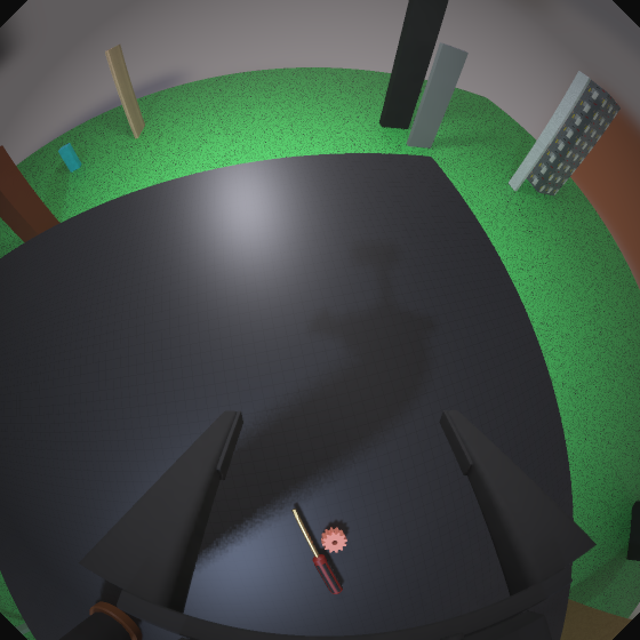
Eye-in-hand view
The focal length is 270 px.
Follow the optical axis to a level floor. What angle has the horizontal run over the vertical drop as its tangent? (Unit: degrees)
23°

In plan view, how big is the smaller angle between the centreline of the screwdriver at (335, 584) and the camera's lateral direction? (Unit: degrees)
68°

